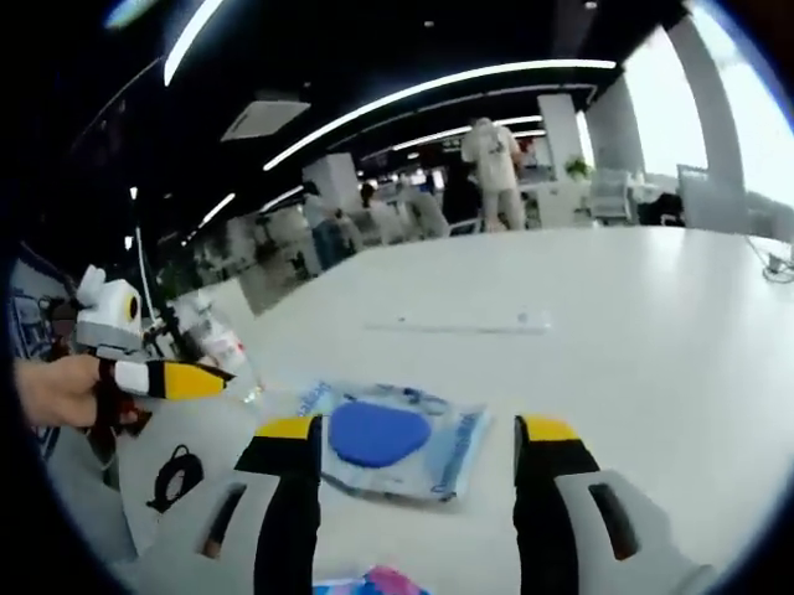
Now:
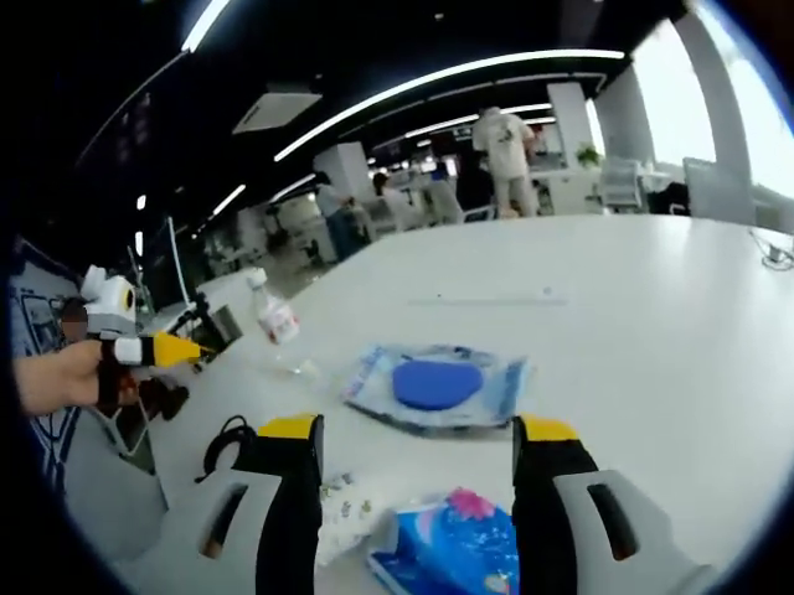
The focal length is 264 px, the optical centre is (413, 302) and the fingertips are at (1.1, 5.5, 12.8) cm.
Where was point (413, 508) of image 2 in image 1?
[324, 582]
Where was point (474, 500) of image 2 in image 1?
[396, 579]
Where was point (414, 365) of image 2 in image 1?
[356, 407]
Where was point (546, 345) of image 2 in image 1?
[517, 380]
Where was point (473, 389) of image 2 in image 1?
[416, 444]
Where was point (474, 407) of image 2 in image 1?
[412, 469]
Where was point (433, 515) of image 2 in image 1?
[346, 590]
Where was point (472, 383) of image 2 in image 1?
[416, 436]
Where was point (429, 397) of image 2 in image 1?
[365, 450]
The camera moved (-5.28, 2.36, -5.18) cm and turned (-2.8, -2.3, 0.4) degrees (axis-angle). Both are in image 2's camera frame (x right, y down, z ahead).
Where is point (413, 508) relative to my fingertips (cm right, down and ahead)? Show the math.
Match in image 1: (324, 582)
Lens distortion: too large to triangulate
Depth by eye ≈ 14.6 cm
Right of the camera ≈ 0.0 cm
Down from the camera ≈ 14.8 cm
Offset = (right, down, depth) - fingertips = (0.0, 14.8, 14.6) - (1.1, 5.5, 12.8) = (-1.1, 9.3, 1.8) cm
Would closing now pinch that exact spot? no
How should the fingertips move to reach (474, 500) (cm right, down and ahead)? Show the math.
Match in image 1: (396, 579)
Lens distortion: too large to triangulate
Depth by eye ≈ 15.6 cm
Right of the camera ≈ 4.7 cm
Down from the camera ≈ 15.2 cm
Offset = (right, down, depth) - fingertips = (4.7, 15.2, 15.6) - (1.1, 5.5, 12.8) = (3.6, 9.7, 2.8) cm
Would closing now pinch that exact spot? no
